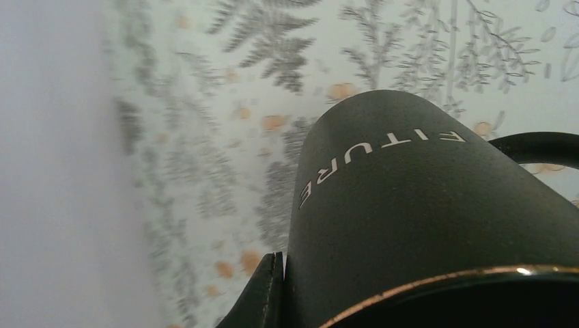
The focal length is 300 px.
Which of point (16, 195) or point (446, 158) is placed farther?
point (16, 195)

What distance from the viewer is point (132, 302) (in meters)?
0.324

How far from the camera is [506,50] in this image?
0.543 feet

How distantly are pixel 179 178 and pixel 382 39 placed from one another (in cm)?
21.6

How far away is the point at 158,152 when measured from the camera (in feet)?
0.947

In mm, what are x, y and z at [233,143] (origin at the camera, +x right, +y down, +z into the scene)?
(-49, -17, 252)

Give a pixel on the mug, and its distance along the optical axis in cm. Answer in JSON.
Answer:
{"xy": [423, 219], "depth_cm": 5.8}

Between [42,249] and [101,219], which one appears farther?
[101,219]

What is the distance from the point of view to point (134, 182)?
0.314 metres

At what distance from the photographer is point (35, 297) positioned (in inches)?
9.40

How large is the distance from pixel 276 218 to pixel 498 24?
20.3cm

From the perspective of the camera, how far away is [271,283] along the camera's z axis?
7.0cm

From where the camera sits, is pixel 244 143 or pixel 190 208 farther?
pixel 190 208

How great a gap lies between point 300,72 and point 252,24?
0.167 feet

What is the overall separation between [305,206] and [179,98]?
21.3cm

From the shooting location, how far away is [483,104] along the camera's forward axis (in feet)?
0.581

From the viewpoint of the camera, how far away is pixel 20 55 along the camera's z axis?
0.718ft

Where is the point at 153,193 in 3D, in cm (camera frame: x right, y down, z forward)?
(-14.4, 3.2, 30.8)
